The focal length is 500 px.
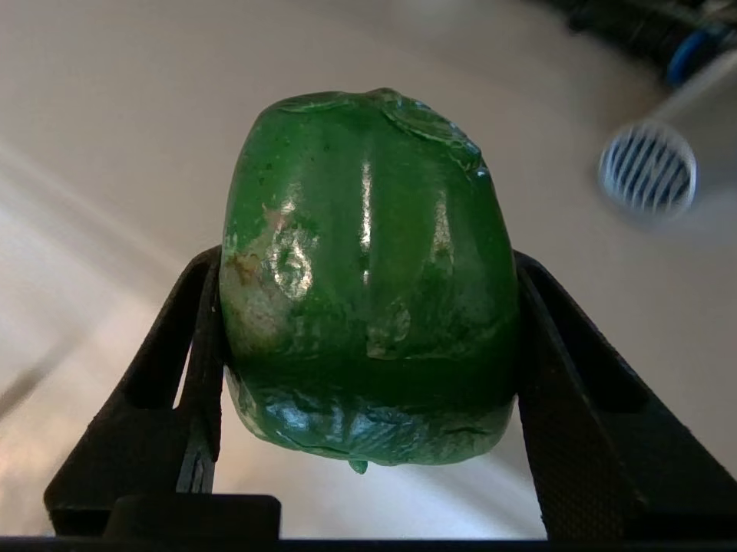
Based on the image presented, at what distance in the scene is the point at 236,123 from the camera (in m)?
0.272

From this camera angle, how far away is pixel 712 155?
0.277 meters

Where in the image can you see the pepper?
(370, 276)

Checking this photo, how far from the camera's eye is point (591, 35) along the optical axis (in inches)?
14.18

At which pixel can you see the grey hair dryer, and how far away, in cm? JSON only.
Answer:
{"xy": [649, 164], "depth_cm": 28.0}

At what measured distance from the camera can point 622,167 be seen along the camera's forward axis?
288mm

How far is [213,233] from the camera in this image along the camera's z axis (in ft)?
0.784

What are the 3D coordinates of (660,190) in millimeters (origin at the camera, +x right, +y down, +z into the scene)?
(156, -46, 280)

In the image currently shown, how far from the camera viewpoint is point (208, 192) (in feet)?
0.810

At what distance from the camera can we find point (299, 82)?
0.299 metres

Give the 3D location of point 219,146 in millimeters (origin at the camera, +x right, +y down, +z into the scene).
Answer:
(-81, -70, 263)

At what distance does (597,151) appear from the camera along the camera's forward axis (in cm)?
29.8
